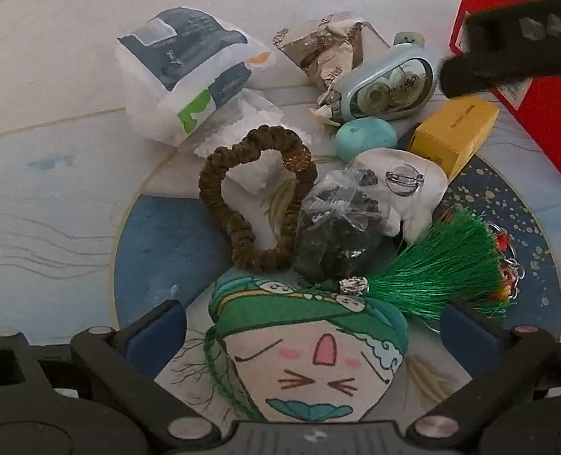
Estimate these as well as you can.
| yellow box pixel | (453, 122) |
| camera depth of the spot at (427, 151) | 234 millimeters |
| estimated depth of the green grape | Not in this picture |
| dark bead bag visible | Yes |
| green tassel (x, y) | (442, 268) |
